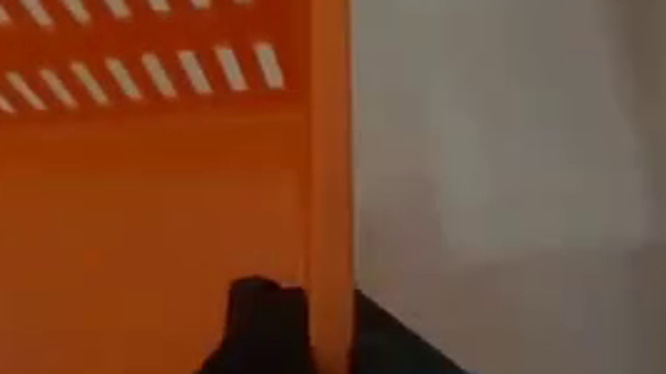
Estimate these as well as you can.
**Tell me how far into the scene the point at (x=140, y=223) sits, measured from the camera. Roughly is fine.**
about 161 millimetres

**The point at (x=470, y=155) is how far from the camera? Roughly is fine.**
about 195 millimetres

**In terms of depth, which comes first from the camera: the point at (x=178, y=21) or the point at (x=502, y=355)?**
the point at (x=178, y=21)

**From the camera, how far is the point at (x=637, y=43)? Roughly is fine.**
about 199 millimetres

